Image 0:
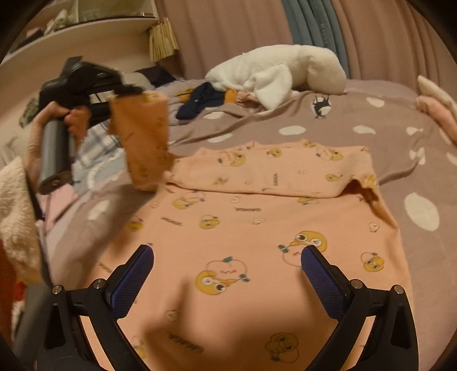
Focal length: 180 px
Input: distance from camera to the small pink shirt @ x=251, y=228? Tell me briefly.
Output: It's roughly 19.1 centimeters from the lens.
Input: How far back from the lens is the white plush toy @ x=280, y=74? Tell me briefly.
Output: Approximately 44.7 centimeters.
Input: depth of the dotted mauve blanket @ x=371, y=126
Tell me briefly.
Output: Around 31.5 centimeters.
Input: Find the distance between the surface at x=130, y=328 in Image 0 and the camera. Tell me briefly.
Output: 11.9 centimeters, roughly.
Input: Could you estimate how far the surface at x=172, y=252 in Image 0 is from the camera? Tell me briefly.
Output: Maybe 19.1 centimeters.
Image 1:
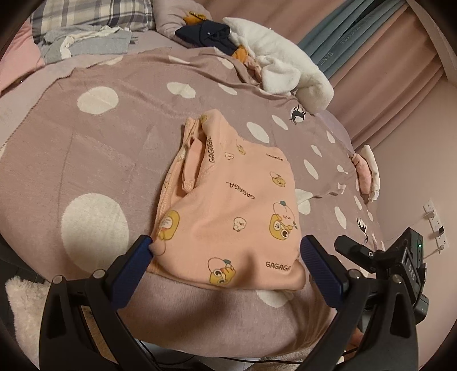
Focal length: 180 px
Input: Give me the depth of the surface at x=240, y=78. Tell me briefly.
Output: I'd say 47.6 centimeters.
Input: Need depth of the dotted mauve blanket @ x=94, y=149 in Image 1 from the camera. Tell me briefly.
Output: Close to 13.4 centimeters.
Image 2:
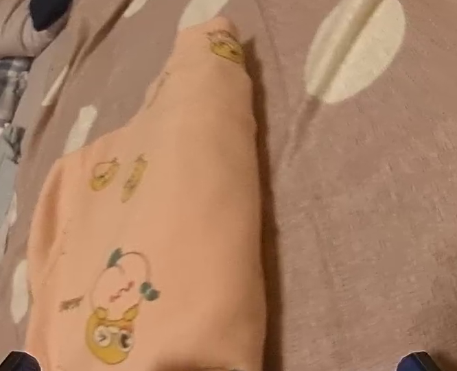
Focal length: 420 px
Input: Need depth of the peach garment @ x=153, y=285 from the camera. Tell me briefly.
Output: That's 14.5 centimeters.
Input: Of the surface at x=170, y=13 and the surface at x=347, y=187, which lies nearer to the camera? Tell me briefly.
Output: Closer: the surface at x=347, y=187
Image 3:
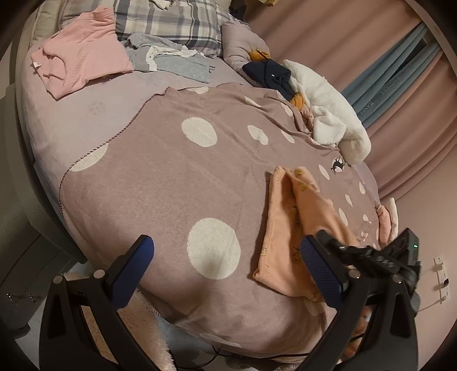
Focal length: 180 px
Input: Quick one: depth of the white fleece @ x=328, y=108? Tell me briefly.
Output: The camera is 57.7 centimeters from the white fleece @ x=328, y=108.
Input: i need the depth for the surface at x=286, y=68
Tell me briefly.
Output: It's 62.8 centimeters away.
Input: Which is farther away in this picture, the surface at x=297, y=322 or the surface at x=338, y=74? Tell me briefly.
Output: the surface at x=338, y=74
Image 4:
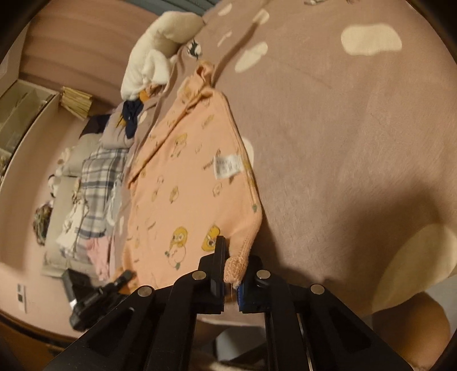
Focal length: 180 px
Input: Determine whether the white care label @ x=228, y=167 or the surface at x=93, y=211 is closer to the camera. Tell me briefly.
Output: The white care label @ x=228, y=167, I think.
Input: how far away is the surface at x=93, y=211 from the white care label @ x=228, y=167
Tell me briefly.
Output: Best guess: 84.9 centimeters.
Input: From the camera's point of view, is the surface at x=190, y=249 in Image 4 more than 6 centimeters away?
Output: yes
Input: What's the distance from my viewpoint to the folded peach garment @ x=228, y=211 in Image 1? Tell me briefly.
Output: Close to 14.8 centimeters.
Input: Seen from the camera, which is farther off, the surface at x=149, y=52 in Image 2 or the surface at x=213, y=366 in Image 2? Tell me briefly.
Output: I think the surface at x=149, y=52 in Image 2.
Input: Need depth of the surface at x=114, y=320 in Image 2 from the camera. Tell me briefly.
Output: Depth: 15.1 centimeters.
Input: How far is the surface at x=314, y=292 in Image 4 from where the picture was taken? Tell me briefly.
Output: The surface at x=314, y=292 in Image 4 sits about 6.2 centimeters away.
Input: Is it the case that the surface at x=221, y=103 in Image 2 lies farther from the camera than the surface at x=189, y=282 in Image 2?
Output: yes
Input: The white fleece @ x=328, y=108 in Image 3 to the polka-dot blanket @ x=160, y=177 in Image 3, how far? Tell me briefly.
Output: That's roughly 69.9 centimeters.
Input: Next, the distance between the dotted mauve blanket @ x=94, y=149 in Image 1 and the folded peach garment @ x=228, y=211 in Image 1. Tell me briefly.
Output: They're about 14.8 centimeters apart.
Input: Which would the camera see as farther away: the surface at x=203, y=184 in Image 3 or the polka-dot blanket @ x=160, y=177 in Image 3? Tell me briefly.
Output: The surface at x=203, y=184 in Image 3, by depth.
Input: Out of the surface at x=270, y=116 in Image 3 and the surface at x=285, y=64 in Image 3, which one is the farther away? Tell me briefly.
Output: the surface at x=285, y=64 in Image 3
